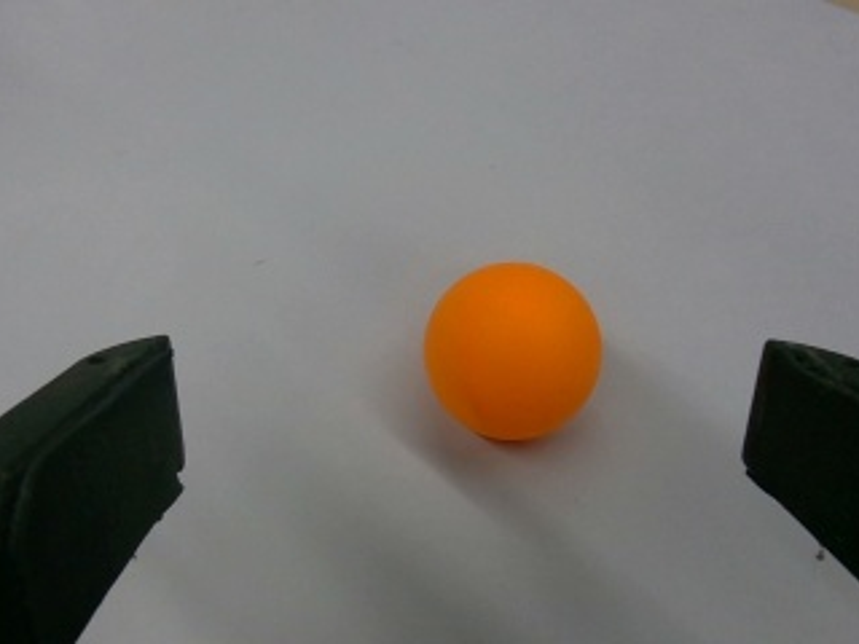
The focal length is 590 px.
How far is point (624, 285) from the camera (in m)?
0.169
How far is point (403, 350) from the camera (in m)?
0.156
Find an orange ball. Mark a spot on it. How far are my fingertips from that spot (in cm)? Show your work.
Where the fingertips would meet: pixel (458, 355), depth ≈ 11.2 cm
Orange ball: pixel (514, 334), depth ≈ 11.9 cm
Forward = object depth - fingertip depth = 11.9 - 11.2 = 0.7 cm
Right of the fingertips ≈ 1.2 cm
Down from the fingertips ≈ -0.4 cm
Distance = √(forward² + right² + down²) = √(0.7² + 1.2² + (-0.4)²) = 1.4 cm
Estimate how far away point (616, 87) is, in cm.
21.2
